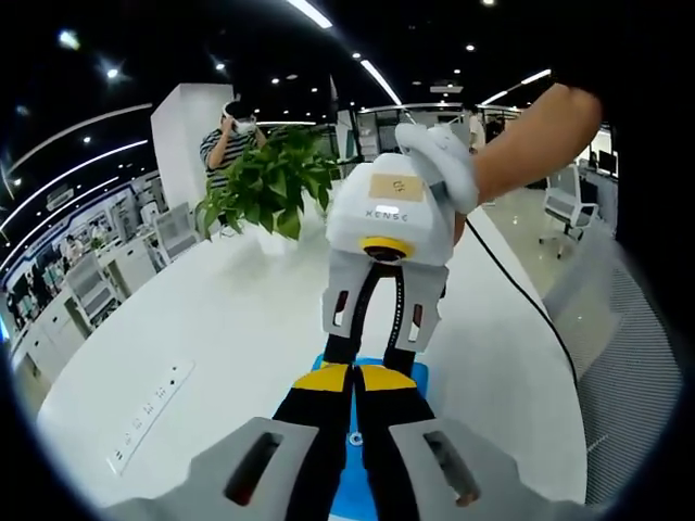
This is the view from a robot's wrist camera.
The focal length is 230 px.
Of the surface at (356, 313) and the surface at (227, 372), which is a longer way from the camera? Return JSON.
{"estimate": "surface at (227, 372)"}

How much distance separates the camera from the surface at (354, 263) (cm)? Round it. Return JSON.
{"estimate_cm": 17}

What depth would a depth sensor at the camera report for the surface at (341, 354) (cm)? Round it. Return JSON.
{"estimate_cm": 16}

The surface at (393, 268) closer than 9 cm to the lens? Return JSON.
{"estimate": false}

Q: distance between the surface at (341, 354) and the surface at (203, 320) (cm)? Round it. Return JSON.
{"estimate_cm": 40}

